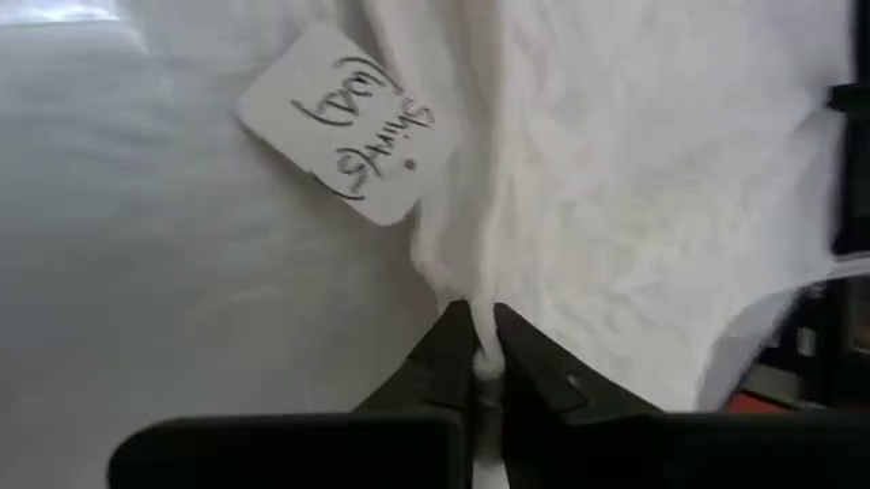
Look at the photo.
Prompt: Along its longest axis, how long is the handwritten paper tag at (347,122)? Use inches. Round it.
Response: Best guess, 2 in.

